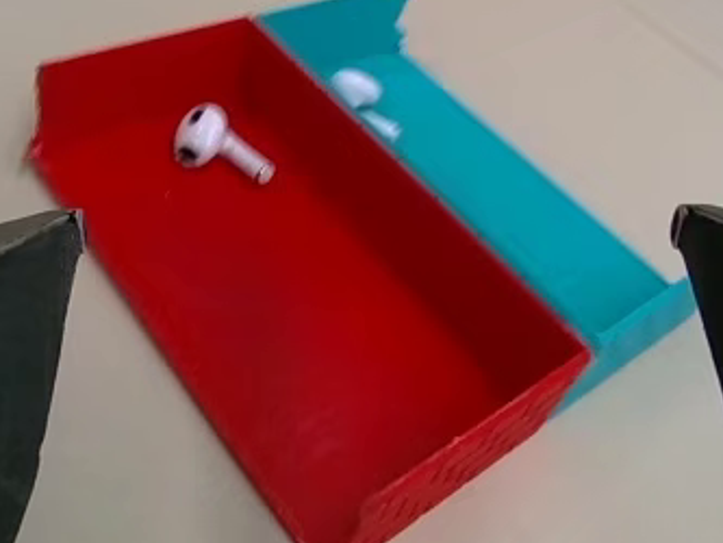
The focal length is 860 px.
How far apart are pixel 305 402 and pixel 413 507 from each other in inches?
1.64

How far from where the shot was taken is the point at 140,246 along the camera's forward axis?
250mm

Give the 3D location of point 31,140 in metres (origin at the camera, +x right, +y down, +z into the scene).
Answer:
(-0.100, -0.040, 0.257)

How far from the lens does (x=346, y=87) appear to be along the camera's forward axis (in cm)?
30.9

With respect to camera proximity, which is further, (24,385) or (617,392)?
(617,392)

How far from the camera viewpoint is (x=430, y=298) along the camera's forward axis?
0.844 ft

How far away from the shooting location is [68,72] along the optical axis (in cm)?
24.7

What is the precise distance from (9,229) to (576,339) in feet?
0.536

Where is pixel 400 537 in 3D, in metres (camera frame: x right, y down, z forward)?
(0.010, 0.063, 0.214)

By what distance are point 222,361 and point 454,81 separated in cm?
17.4

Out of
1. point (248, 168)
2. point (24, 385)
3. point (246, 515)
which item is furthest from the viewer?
point (248, 168)

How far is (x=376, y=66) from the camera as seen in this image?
33.7cm

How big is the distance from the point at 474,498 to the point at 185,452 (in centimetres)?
7.3

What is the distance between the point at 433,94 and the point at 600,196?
0.244ft

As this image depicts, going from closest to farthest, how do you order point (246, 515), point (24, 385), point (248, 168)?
1. point (24, 385)
2. point (246, 515)
3. point (248, 168)

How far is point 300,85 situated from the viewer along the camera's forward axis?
0.903 ft

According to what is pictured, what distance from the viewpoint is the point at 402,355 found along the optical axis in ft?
0.811

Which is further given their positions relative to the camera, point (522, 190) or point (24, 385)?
point (522, 190)

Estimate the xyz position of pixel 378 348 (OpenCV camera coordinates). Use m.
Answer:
(0.005, 0.021, 0.247)

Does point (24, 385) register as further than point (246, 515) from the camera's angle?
No

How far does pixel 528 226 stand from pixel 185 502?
0.499 ft

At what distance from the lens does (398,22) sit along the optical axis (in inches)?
14.57

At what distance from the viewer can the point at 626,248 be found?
0.994 ft
